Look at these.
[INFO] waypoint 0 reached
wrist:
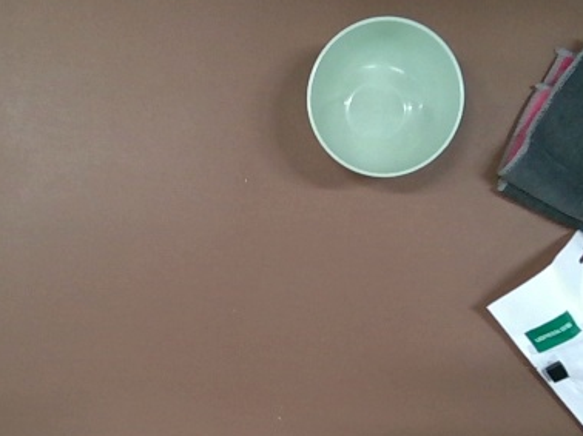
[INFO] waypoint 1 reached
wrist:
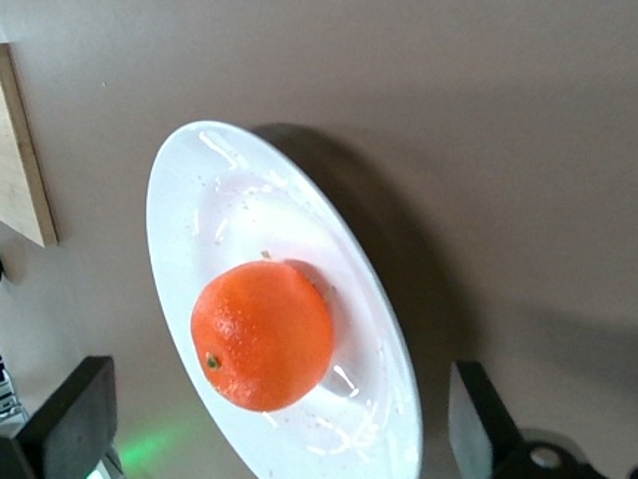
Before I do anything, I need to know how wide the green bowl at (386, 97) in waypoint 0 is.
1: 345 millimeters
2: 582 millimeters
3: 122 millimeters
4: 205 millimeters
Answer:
3
